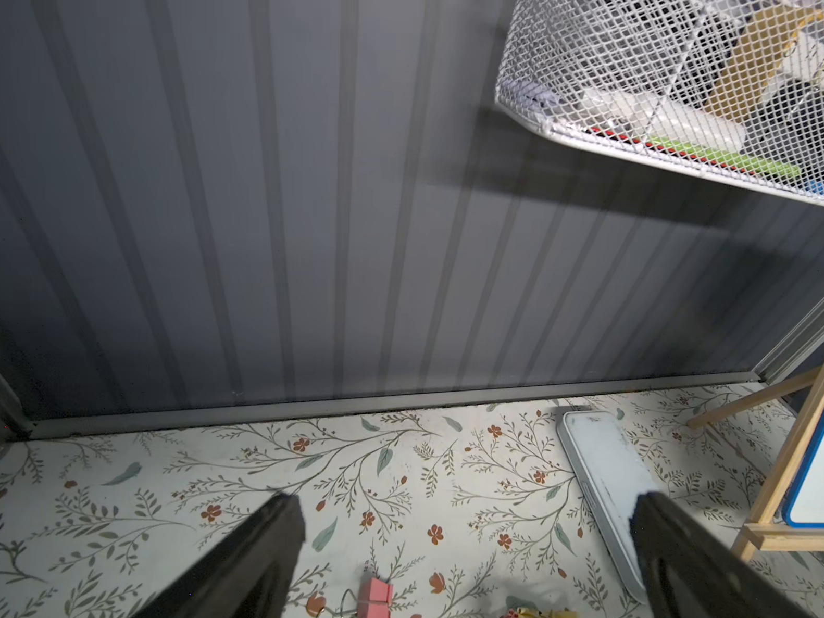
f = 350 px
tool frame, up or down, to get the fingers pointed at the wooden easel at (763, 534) down
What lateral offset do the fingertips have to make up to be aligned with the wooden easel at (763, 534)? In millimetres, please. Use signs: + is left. -299
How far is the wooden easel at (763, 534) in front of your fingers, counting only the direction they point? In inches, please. 6.1
